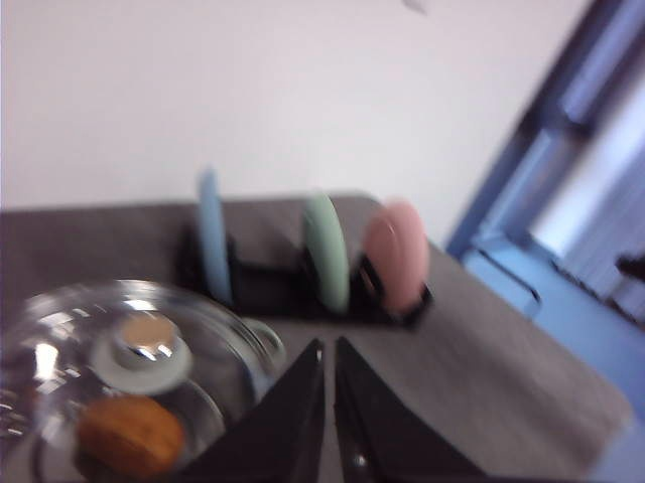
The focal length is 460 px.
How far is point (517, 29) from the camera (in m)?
1.22
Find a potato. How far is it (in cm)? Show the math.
Location: (126, 432)
Edge pixels: (88, 407), (175, 461)
Size in the image = sqrt((175 - 88)**2 + (461 - 407)**2) = 102 px
Actual size ~ 8.8 cm
Distance = focal length * actual size / size in the image = 460 * 8.8 / 102 = 39.7 cm
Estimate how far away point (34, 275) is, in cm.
61.0
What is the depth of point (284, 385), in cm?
9.9
